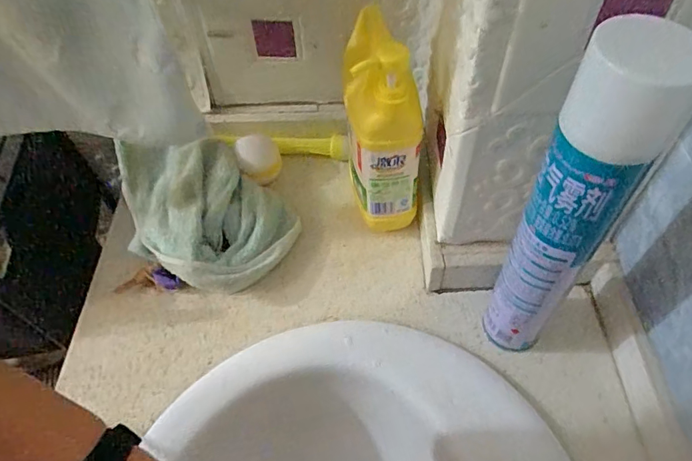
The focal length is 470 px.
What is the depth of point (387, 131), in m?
0.466
